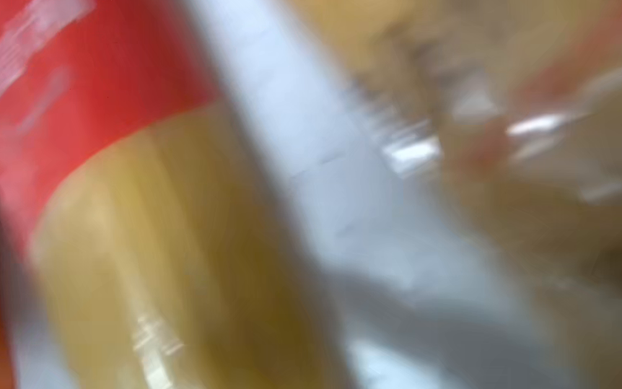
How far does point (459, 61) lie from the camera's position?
0.07 meters

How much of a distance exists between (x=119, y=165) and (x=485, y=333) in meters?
0.09

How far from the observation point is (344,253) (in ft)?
0.38

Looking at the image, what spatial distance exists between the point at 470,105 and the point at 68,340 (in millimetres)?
113

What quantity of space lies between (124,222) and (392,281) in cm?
6.2

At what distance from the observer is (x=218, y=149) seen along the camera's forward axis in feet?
0.38

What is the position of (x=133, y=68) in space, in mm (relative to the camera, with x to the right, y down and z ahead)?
(-43, -28, 111)

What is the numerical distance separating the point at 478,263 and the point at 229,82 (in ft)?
0.23

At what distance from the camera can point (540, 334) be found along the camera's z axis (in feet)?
0.33

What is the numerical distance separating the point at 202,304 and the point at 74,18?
0.07 metres

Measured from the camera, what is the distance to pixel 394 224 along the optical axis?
10.9cm

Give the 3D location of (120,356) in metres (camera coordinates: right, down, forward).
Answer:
(-0.046, 0.036, 0.113)

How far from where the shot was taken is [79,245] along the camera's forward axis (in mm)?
114

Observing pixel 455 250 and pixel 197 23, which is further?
pixel 197 23

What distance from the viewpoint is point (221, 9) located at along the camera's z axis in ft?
0.39

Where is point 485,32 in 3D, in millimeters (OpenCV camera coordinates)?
(21, -19, 63)

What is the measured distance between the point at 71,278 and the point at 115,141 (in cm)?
3.6

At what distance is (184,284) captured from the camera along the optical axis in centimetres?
10.7

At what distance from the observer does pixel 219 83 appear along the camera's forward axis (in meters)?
0.12
